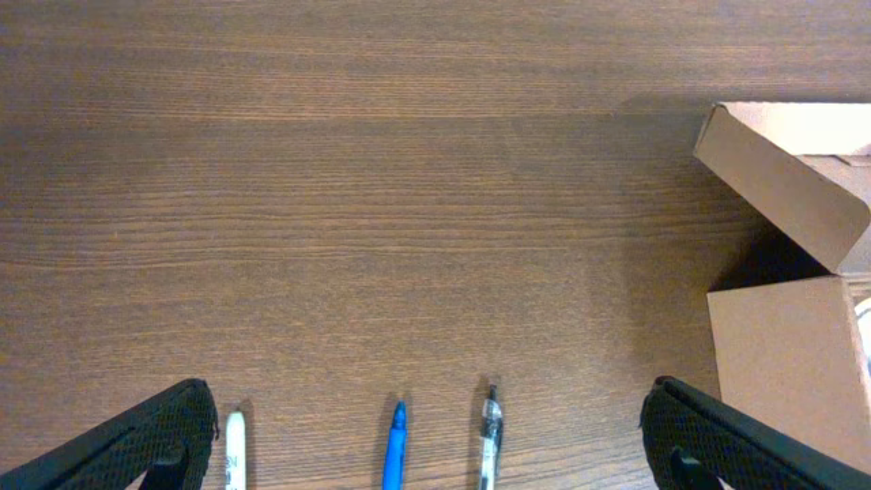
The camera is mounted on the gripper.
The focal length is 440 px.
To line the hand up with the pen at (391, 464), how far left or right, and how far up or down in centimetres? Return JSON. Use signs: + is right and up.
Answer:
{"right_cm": -2.8, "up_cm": -17.3}
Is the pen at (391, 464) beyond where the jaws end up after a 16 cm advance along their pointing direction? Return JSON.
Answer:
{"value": false}
